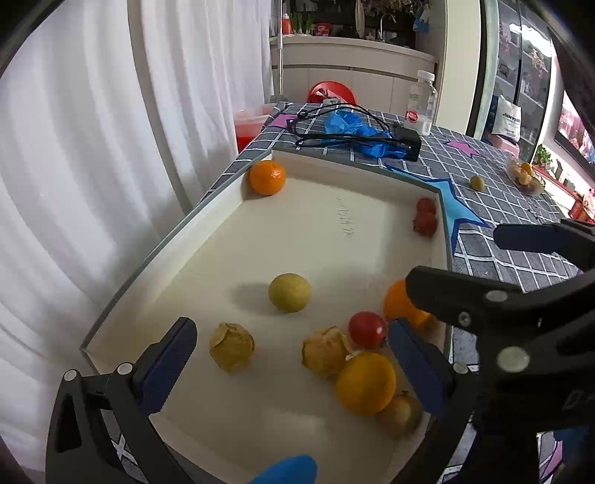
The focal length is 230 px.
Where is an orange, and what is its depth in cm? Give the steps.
Position in the image: (267, 177)
Endpoints: (247, 180), (286, 176)
Span in the image = sqrt((286 - 247)**2 + (180 - 176)**2) = 39 px
Real span ~ 4.1 cm
Distance from the camera = focal length * real span / span in the image = 230 * 4.1 / 39 = 24.2 cm
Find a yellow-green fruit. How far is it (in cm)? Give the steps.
Position in the image: (289, 292)
Endpoints: (275, 277), (304, 307)
Span in the image = sqrt((304 - 275)**2 + (307 - 277)**2) = 42 px
Real span ~ 2.7 cm
Distance from the camera = focal length * real span / span in the image = 230 * 2.7 / 42 = 14.8 cm
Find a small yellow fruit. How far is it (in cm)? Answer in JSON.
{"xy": [476, 182], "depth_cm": 25.8}
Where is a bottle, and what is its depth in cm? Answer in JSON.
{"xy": [423, 104], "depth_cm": 36.0}
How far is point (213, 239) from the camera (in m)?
0.20
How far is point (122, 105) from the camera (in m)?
0.32
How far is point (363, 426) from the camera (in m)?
0.10
